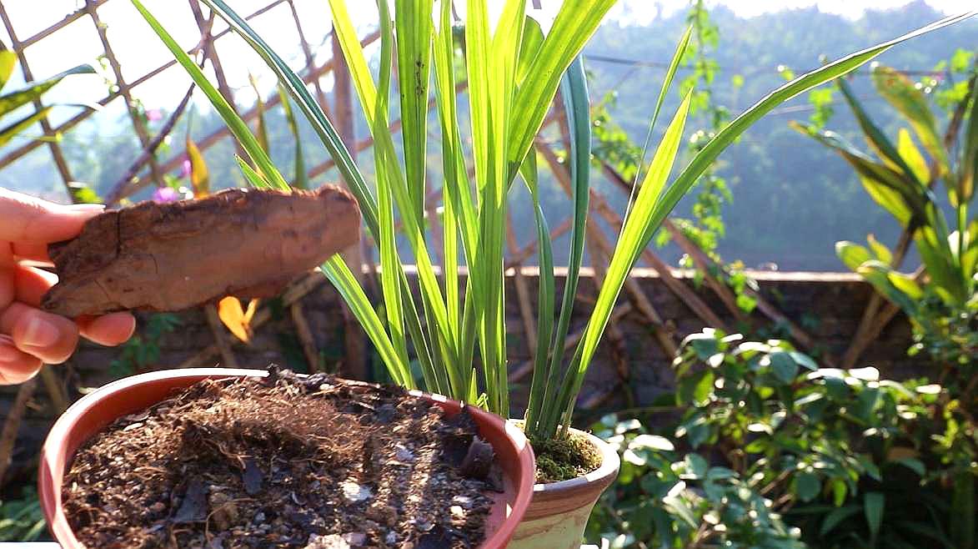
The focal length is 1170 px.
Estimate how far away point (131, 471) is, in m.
0.660
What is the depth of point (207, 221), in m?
0.669
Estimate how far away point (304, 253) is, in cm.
67.9
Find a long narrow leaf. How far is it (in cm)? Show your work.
Location: (577, 228)
Endpoints: (550, 422), (583, 63)
Apparent size = sqrt((583 - 550)**2 + (422 - 63)**2) = 361 px
Actual size ~ 25.1 cm
Depth = focal length * actual size / apparent size = 1170 * 25.1 / 361 = 81.3 cm
